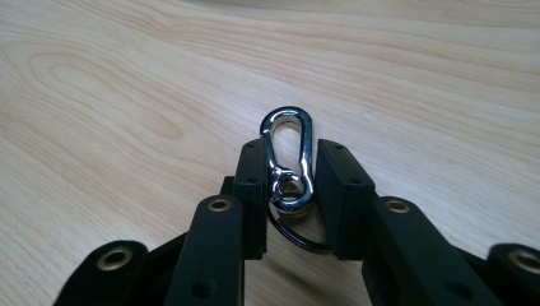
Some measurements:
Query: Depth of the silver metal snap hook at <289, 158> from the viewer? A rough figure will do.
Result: 10 cm
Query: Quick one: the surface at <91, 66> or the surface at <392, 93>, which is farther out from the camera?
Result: the surface at <91, 66>
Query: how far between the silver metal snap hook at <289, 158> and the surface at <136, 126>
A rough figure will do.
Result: 8 cm
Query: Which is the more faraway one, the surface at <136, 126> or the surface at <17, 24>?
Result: the surface at <17, 24>
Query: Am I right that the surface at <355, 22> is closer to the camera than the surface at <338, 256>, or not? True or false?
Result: false
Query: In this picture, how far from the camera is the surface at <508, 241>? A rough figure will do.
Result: 9 cm
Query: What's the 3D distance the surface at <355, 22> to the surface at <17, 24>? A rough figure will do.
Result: 22 cm
